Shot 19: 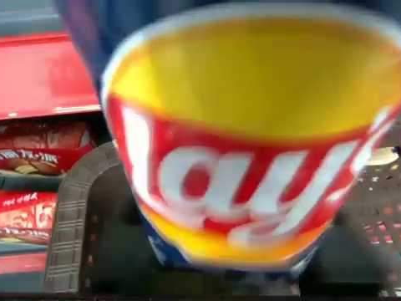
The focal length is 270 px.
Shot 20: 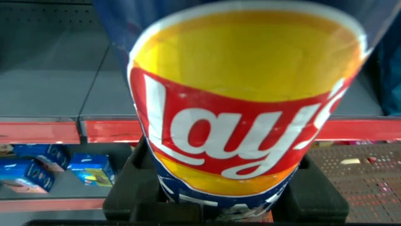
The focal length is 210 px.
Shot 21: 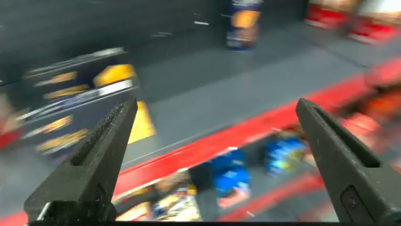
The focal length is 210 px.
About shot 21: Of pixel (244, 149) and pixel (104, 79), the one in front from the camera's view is pixel (104, 79).
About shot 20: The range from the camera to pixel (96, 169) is 562 mm.
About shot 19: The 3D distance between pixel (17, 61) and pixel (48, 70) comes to 16 mm.
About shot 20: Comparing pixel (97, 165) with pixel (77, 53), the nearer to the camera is pixel (77, 53).
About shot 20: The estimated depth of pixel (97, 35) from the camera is 494 mm.
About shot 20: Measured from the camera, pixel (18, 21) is 519 mm away.
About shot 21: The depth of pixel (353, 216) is 77 mm.
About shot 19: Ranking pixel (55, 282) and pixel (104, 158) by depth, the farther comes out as pixel (104, 158).
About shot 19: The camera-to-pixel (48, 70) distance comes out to 153 mm.
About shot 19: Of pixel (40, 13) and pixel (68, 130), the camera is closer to pixel (40, 13).
